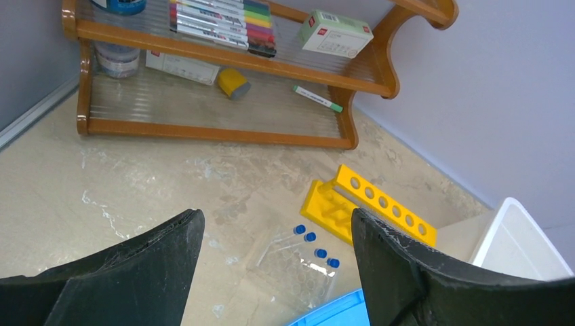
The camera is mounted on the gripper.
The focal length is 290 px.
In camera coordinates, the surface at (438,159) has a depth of 78.7 centimeters.
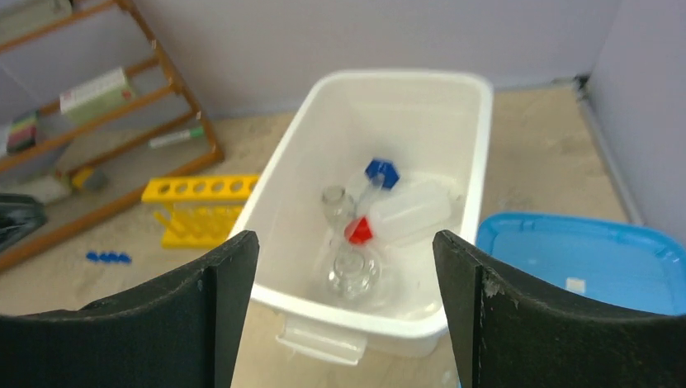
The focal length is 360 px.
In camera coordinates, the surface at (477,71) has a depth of 67.2 centimeters.
